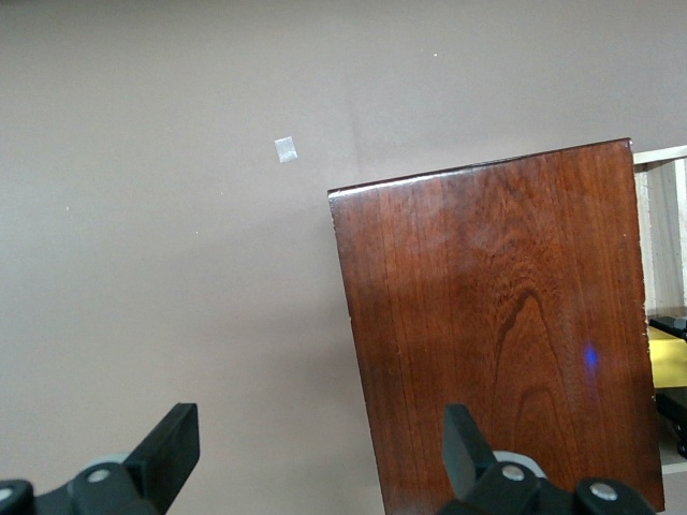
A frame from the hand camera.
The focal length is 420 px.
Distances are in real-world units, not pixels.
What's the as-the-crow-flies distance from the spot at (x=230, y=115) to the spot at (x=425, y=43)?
27cm
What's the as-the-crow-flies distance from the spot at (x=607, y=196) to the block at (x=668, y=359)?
18cm
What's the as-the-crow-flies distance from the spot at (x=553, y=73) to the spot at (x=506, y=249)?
32cm
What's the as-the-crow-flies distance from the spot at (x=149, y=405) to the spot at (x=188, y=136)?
39cm
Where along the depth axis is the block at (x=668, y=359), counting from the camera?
40cm
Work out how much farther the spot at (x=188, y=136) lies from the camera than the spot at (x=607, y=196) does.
21cm
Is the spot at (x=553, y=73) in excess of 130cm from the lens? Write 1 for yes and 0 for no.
0
